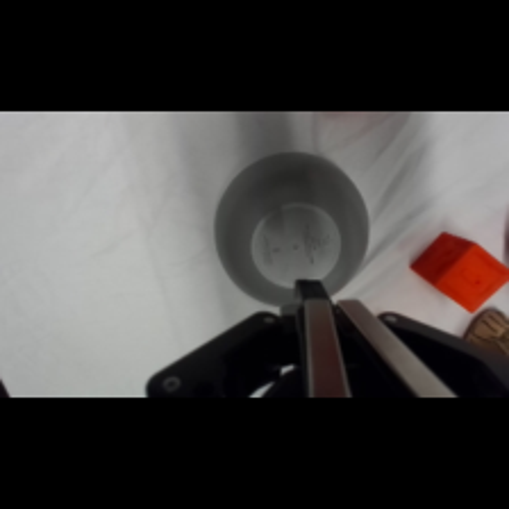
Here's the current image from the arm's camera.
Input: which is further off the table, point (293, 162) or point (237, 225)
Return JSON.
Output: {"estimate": "point (237, 225)"}
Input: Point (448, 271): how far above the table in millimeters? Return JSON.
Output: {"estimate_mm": 48}
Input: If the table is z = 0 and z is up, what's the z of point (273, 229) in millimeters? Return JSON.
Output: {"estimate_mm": 63}
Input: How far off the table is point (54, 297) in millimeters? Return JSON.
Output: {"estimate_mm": 0}
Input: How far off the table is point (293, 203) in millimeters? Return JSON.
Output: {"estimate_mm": 58}
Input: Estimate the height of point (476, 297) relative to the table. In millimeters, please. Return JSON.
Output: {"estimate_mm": 49}
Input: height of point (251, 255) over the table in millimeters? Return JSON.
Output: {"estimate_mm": 62}
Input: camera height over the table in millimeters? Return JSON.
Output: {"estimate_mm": 319}
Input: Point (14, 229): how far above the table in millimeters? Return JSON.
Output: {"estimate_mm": 0}
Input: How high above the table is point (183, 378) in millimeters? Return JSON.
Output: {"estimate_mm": 249}
